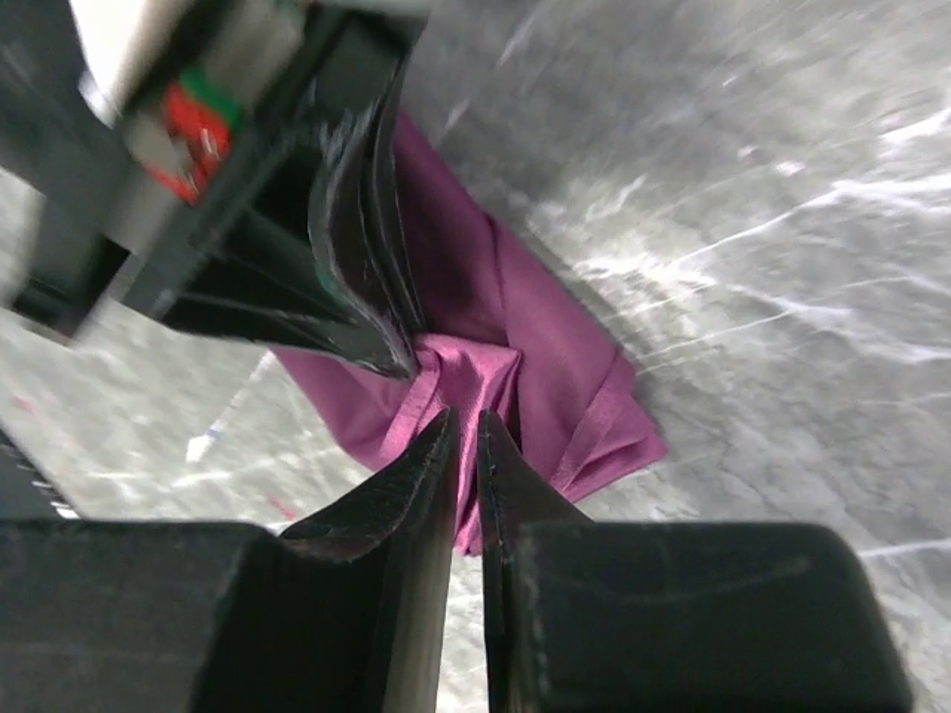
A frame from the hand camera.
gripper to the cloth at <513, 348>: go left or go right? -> Right for the cloth at <513, 348>.
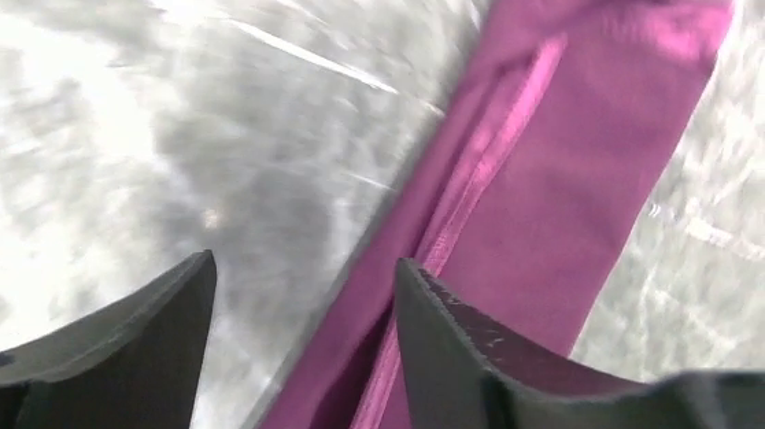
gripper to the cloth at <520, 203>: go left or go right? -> Right for the cloth at <520, 203>.
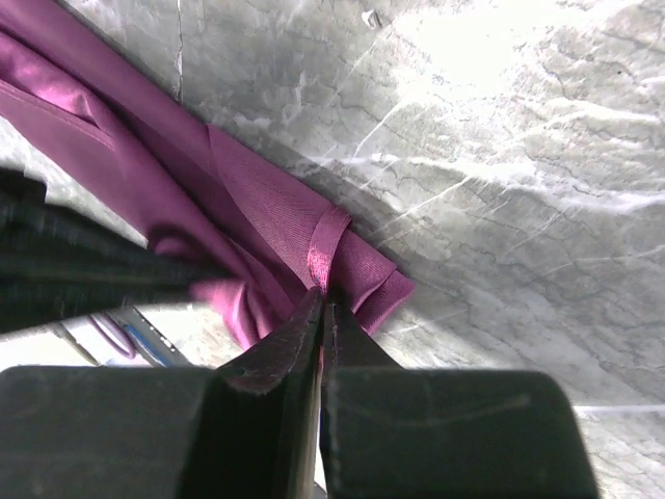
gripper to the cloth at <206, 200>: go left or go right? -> Left for the cloth at <206, 200>.
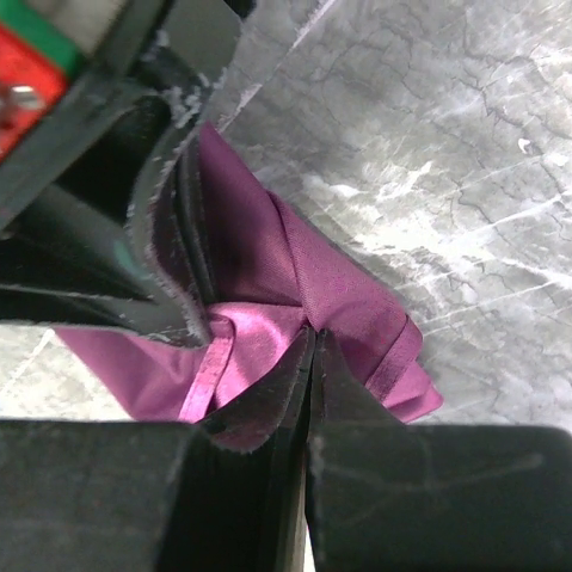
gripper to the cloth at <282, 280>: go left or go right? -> Left for the cloth at <282, 280>.
